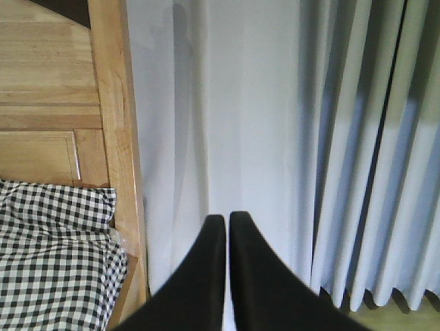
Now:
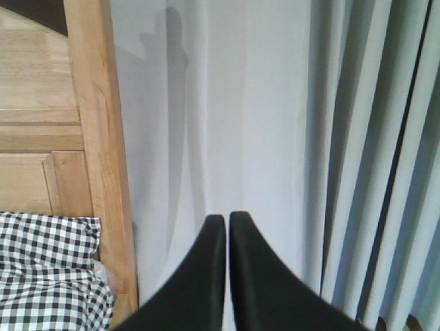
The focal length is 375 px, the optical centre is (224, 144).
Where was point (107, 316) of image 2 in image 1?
[122, 273]
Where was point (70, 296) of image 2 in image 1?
[92, 250]
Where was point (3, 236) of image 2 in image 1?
[32, 202]
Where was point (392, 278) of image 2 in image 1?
[378, 252]
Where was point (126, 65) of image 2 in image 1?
[138, 55]
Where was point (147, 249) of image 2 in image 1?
[155, 219]
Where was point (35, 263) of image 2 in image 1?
[59, 225]
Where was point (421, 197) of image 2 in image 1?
[403, 176]
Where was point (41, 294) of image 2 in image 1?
[67, 248]
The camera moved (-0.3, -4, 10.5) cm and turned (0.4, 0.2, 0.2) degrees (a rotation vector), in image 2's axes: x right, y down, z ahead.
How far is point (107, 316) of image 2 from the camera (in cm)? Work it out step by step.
Match in image 1: (122, 273)
Lens distortion: small
Corrected for the turn = (122, 273) rotated by (-0.4, -0.2, -0.2) degrees = (121, 276)
Disparity in y = 276 - 316 = -40 px
Pixels from centre = 276 - 144 = 132 px
Depth = (focal length × move down - pixels from centre × move ahead) / disparity = (375 × (-4) - 132 × 10.5) / (-40) = (-1500 - 1386) / (-40) = -2886 / (-40) = 72.2 cm
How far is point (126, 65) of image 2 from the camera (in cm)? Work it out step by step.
Match in image 1: (138, 55)
Lens distortion: small
Corrected for the turn = (138, 55) rotated by (-0.4, -0.2, -0.2) degrees = (136, 58)
Disparity in x = 136 - 126 = 10 px
Pixels from centre = 136 - 224 = -88 px
Depth = (focal length × move right - pixels from centre × move ahead) / disparity = (375 × (-0.3) - (-88) × 10.5) / 10 = (-112.5 - (-924)) / 10 = 811.5 / 10 = 81.2 cm
